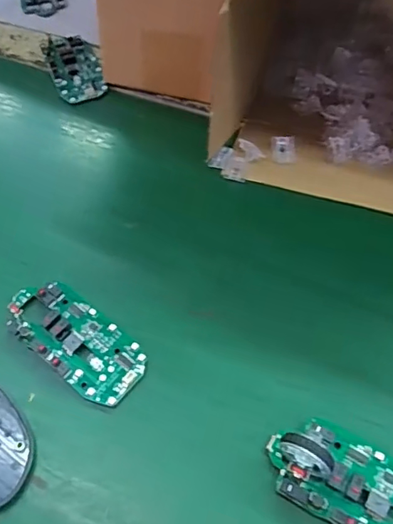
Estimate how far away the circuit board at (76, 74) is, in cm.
46.3
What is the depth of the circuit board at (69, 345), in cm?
30.9
